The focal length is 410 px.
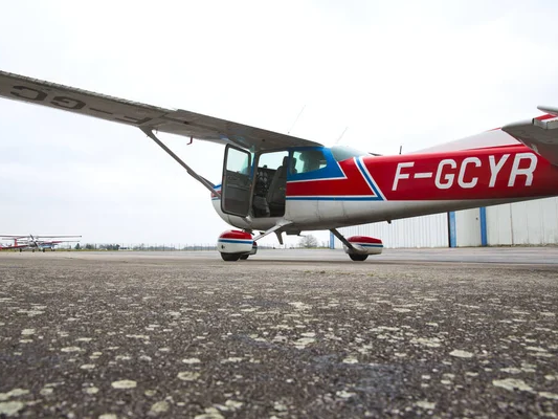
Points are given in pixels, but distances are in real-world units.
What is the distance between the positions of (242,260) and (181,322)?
6.06 m

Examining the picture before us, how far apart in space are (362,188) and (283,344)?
19.1 ft

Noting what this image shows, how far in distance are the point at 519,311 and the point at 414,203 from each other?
188 inches

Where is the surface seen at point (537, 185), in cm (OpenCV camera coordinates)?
(301, -27, 487)

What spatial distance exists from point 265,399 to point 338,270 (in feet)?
10.1

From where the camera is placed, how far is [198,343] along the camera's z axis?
94cm

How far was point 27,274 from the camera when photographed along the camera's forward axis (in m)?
2.84

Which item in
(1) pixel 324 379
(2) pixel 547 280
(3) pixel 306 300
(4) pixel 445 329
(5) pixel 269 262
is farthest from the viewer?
(5) pixel 269 262

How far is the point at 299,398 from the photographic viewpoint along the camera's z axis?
614 mm

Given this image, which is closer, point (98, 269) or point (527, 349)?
point (527, 349)

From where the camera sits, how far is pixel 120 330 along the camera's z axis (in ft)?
3.46

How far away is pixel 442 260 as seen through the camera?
7205mm

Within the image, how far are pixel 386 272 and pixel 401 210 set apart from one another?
3.11m

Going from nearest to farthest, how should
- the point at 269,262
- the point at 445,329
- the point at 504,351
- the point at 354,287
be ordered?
the point at 504,351
the point at 445,329
the point at 354,287
the point at 269,262

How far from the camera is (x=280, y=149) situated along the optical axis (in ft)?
24.9

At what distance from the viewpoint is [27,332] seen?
999 millimetres

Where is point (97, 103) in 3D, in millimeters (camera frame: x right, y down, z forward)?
(-2794, -1638, 6214)

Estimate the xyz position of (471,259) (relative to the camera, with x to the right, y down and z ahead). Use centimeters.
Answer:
(348, 90, 752)

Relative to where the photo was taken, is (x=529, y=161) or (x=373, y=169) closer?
(x=529, y=161)

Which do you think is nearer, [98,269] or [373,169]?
[98,269]

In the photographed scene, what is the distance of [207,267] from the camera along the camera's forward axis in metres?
4.20

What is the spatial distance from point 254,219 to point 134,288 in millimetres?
5906

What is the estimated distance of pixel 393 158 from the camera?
620 cm
